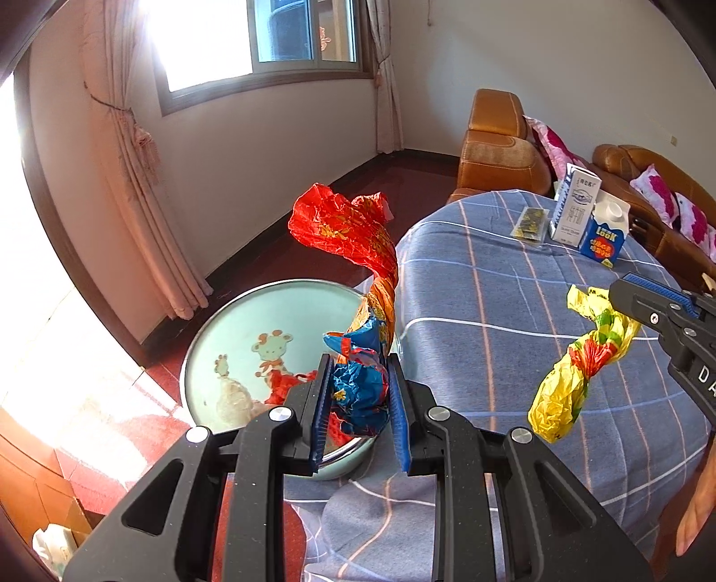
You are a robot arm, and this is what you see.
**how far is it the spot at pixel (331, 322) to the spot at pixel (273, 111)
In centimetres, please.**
131.7 cm or so.

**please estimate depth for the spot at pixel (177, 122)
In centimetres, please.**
The depth is 72.9 cm.

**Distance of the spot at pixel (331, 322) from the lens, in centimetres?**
34.8 cm or so.

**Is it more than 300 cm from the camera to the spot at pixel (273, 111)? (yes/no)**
no

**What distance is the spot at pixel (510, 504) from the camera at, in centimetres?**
Roughly 4.8 cm from the viewpoint.

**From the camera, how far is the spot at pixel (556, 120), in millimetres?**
Somewhere near 1591 mm.

